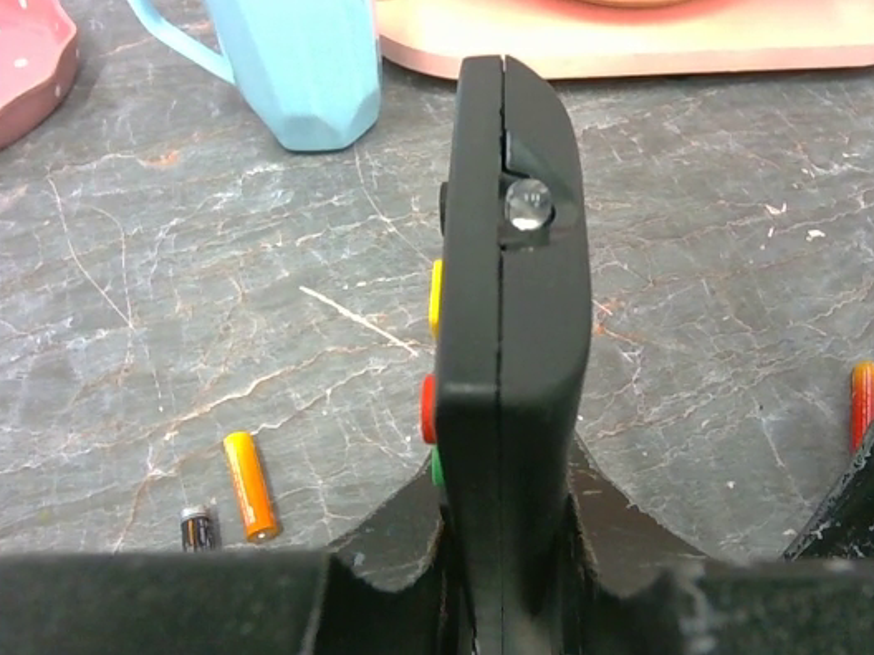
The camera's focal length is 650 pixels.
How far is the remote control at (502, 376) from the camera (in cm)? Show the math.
Actual size ≈ 1.4 cm
Opposite edges: (436, 372), (583, 381)
Size in the image = √((583 - 436)² + (381 - 372)²) = 147 px
Distance = focal length · actual size / size in the image = 650 · 1.4 / 147 = 6.2 cm
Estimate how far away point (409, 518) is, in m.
0.089
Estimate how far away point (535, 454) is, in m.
0.064
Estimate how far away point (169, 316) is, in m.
0.289
